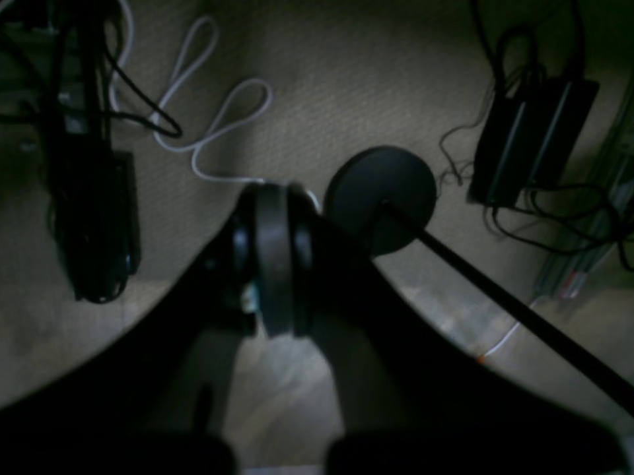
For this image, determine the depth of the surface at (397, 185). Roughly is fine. 67 cm
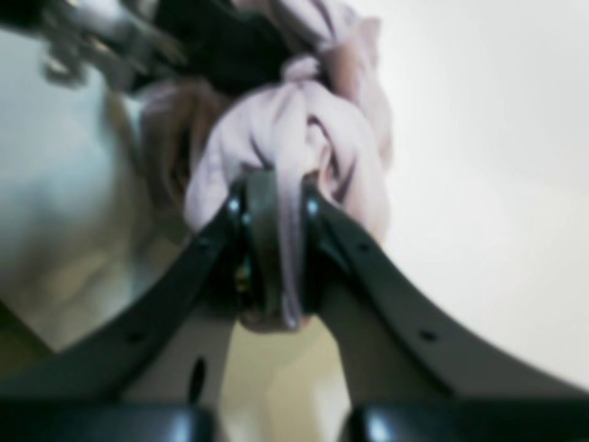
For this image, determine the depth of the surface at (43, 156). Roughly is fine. 21 cm
